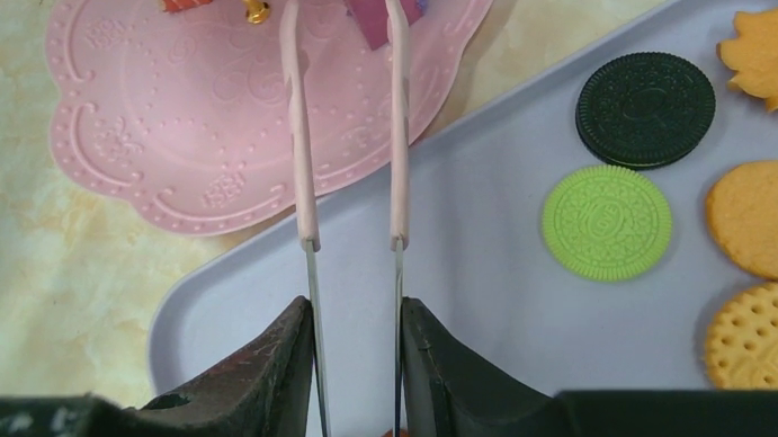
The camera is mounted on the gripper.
Pulling the green round at pixel column 608, row 222 to centre it in the picture: is the leading edge its left or right side?
left
After a left-right mirror of this image, would the black round at pixel column 646, row 109 sit in the right or left half?
left
Would you disagree or agree that, from the camera's view, the black round at pixel column 646, row 109 is not on the gripper's left?
agree
